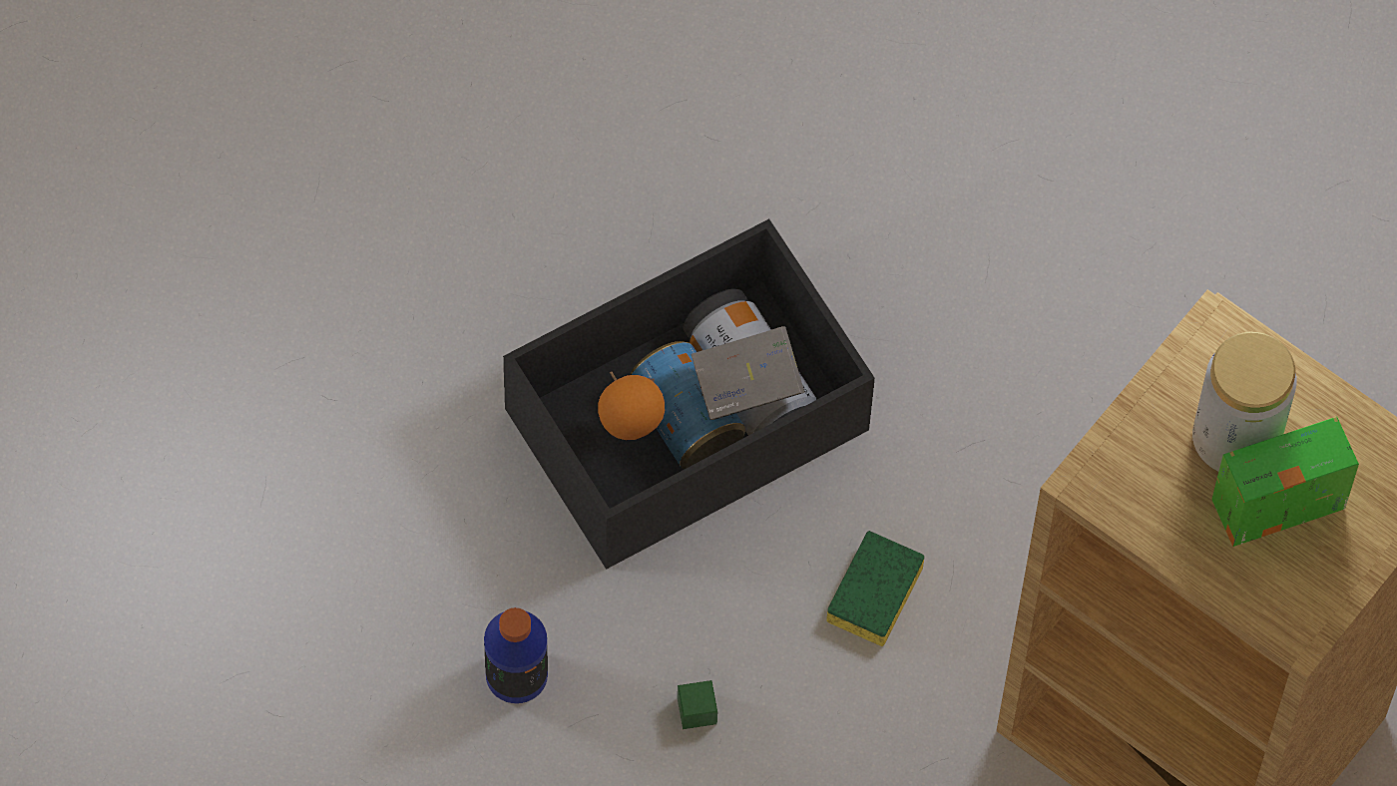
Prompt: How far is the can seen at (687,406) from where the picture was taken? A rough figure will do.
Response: 5.3 m.

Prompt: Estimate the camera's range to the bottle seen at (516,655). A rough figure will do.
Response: 5.1 m.

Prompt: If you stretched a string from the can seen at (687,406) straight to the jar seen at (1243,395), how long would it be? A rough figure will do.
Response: 0.8 m.

